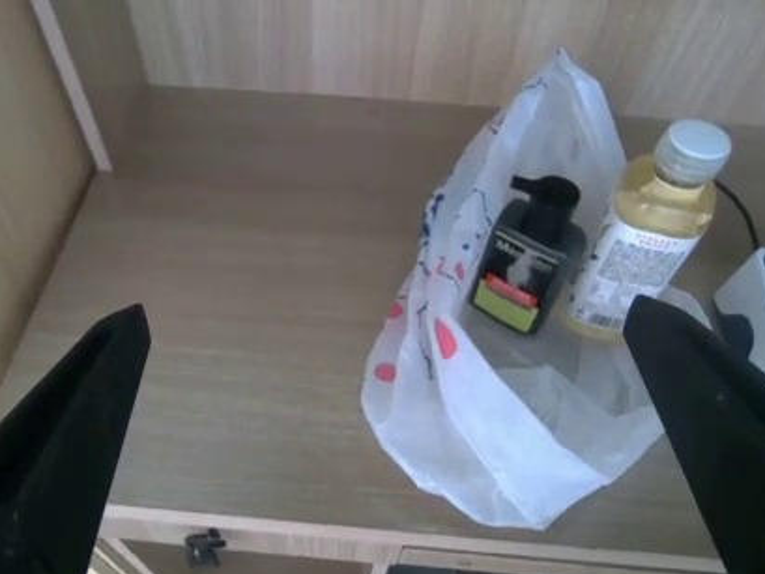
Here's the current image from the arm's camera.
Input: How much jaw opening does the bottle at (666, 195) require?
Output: roughly 58 millimeters
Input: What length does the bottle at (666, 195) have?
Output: roughly 173 millimeters
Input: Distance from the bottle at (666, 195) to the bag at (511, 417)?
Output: roughly 174 millimeters
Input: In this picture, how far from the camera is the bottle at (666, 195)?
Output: roughly 388 millimeters
